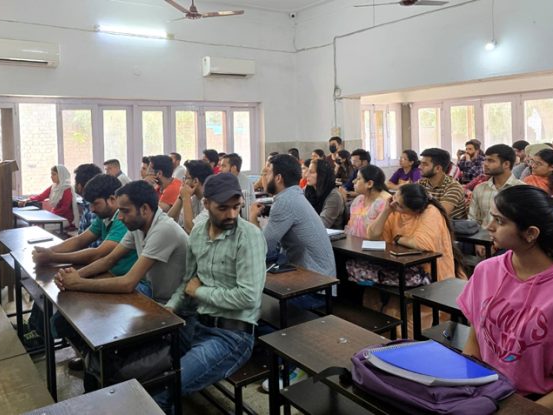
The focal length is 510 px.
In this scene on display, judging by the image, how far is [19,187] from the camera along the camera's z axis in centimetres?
668

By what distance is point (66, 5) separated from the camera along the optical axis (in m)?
6.64

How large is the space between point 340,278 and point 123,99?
503cm

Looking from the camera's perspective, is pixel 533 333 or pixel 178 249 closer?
pixel 533 333

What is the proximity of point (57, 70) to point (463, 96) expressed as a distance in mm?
7288

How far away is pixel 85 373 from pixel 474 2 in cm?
626

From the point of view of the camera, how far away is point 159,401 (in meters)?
1.96

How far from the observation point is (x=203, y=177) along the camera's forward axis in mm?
4175

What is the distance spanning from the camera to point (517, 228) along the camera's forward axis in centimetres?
154

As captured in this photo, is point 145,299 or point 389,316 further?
point 389,316

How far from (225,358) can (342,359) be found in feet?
2.25

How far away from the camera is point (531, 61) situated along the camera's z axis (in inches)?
237

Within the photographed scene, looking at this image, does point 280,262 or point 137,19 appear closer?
point 280,262

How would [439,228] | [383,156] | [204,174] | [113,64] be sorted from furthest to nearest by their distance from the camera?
[383,156]
[113,64]
[204,174]
[439,228]

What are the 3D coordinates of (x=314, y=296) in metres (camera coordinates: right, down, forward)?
(0.22, 0.51, 2.95)

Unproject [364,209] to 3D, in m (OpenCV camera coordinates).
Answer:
(0.66, 0.02, 3.85)

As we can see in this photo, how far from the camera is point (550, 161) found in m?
4.41

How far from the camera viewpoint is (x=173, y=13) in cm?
754

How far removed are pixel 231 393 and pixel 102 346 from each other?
106 centimetres

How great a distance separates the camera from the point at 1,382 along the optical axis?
6.77 feet

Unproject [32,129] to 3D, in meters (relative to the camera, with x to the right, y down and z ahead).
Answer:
(-3.27, -1.05, 6.70)

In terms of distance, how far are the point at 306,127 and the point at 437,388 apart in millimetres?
8080

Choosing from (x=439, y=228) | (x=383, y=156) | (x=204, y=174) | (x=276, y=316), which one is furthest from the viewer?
(x=383, y=156)
